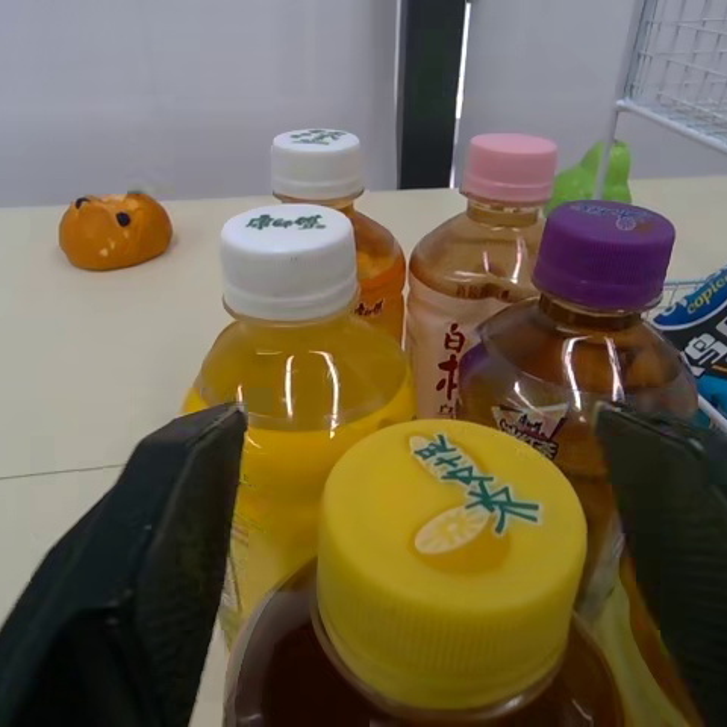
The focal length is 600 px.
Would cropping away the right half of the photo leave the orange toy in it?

yes

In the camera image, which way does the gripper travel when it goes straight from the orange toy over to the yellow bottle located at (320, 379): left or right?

right

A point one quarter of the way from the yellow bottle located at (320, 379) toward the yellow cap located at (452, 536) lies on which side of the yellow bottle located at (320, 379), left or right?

right

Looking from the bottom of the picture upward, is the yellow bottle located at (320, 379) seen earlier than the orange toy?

yes

